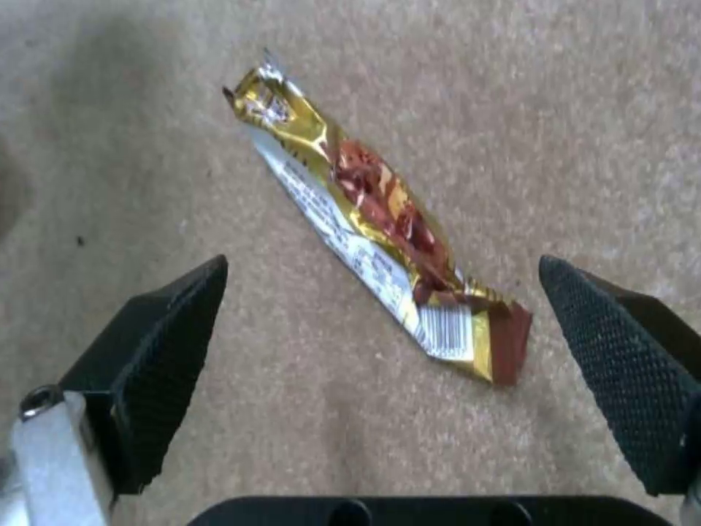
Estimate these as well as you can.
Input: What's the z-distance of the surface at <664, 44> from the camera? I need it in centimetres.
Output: 22.6
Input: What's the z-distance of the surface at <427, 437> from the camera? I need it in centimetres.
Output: 18.1
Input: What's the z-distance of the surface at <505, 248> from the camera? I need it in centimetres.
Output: 20.5
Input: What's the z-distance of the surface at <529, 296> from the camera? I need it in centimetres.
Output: 19.7
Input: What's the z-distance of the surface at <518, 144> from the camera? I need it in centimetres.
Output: 21.9
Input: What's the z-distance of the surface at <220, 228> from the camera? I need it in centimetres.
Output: 22.6
